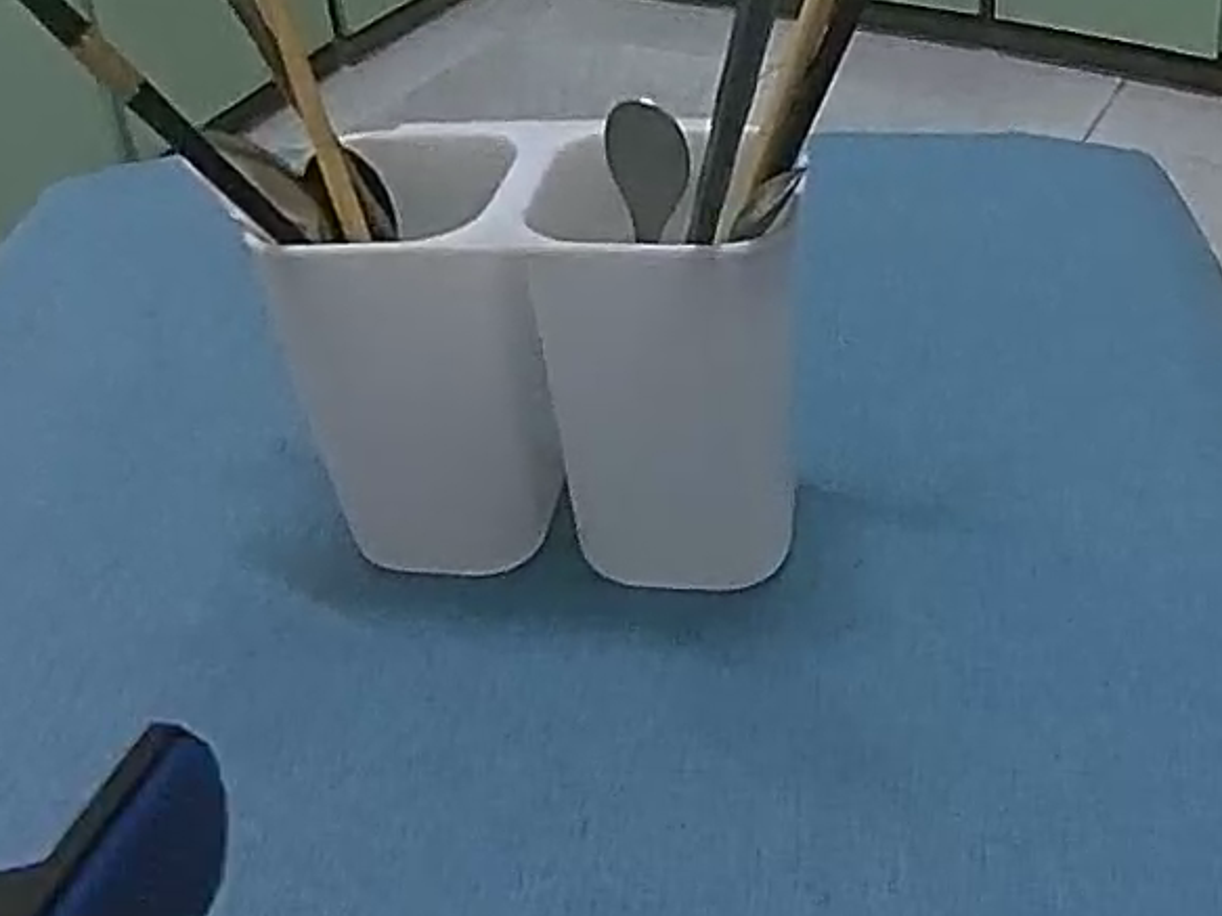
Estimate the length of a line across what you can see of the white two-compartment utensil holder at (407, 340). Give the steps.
Physical size ≈ 13.8 cm
Edges: (397, 131), (411, 573)
Size in the image = √((411 − 397)² + (573 − 131)²) = 442 px
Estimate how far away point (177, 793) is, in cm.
9.8
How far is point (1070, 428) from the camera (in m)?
0.439
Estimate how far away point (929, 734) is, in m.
0.340
